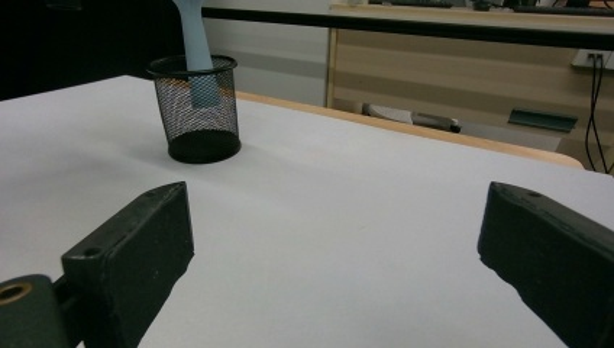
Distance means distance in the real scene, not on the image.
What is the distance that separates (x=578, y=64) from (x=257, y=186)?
1.321m

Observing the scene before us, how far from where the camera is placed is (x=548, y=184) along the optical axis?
12.73 inches

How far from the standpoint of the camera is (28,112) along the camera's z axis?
0.453 m

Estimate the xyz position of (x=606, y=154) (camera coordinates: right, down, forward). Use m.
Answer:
(1.111, -0.071, 1.160)

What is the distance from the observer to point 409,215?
27.2cm

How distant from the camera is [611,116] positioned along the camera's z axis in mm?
1104

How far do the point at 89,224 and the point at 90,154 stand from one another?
0.138 m

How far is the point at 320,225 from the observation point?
25.7 centimetres

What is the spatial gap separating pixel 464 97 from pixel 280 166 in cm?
123.5

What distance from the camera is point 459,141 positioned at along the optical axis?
483mm

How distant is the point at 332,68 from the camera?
1.519 metres

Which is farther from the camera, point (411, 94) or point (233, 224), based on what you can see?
point (411, 94)

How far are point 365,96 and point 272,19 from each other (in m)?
0.565

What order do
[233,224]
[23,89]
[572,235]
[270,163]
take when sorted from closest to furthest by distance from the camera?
[572,235]
[233,224]
[270,163]
[23,89]

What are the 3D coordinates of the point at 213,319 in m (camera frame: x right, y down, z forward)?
(-0.053, 0.084, 0.180)

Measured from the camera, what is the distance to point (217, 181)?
309 millimetres

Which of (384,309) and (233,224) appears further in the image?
(233,224)

